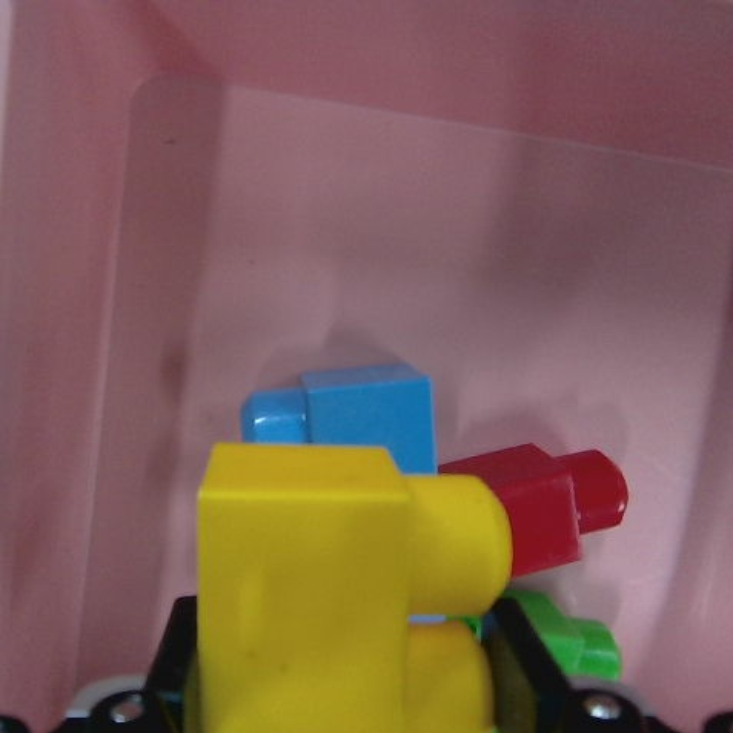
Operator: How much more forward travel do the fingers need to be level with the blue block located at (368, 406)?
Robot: around 63 mm
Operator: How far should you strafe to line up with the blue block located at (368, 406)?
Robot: right: 8 mm
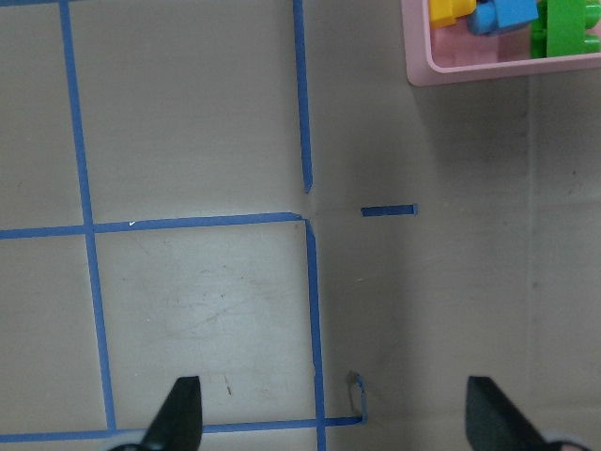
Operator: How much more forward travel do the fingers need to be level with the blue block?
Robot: around 287 mm
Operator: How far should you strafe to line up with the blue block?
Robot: right: 169 mm
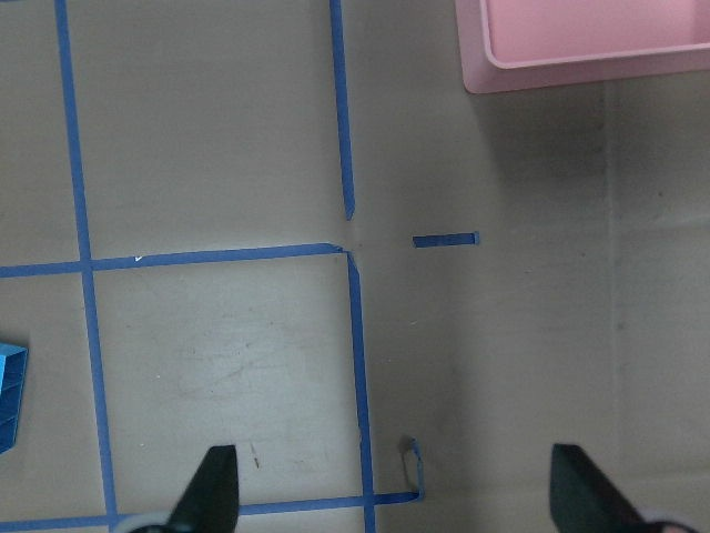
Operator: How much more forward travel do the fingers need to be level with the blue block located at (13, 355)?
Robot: around 286 mm
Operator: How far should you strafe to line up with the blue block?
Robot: left: 319 mm
